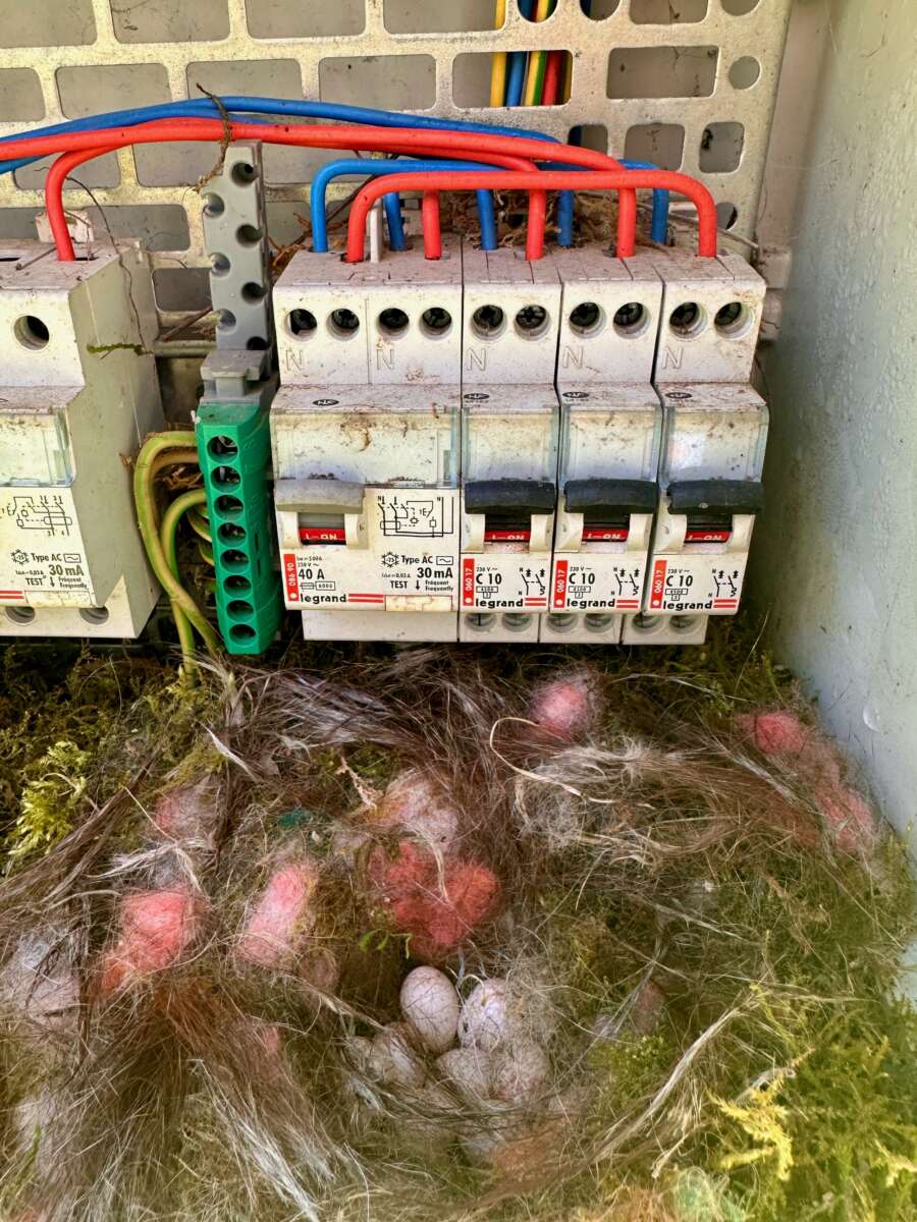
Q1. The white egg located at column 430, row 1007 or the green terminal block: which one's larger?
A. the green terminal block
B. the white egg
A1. A

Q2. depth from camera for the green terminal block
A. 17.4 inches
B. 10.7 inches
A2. B

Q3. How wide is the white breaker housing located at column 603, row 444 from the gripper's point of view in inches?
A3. 0.7 inches

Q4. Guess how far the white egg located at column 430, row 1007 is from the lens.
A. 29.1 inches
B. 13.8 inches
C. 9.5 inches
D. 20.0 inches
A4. C

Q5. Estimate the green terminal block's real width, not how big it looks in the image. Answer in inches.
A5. 0.5 inches

